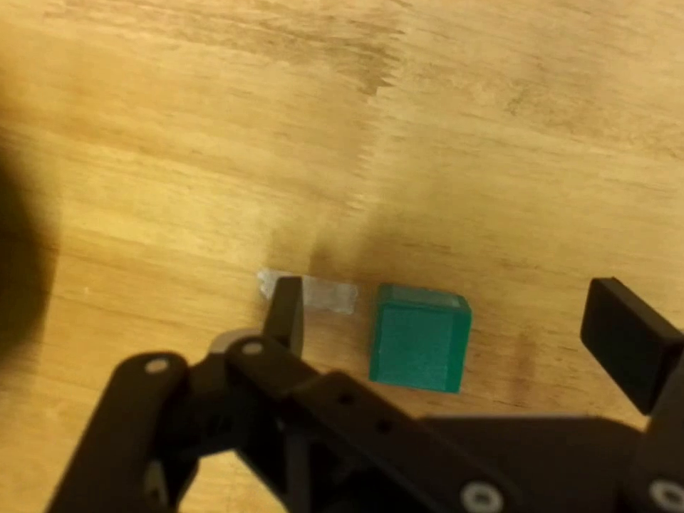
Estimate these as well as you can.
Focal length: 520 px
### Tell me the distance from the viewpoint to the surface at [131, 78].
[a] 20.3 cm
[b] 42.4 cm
a

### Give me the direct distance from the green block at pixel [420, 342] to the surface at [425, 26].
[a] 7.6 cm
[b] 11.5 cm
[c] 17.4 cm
b

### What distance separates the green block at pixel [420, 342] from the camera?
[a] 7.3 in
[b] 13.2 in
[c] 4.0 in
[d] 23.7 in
a

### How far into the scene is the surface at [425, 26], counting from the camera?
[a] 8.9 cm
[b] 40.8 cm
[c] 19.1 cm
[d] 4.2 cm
c

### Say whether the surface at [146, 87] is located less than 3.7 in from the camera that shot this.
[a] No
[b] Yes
a

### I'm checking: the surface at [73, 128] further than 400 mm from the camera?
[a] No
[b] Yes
a

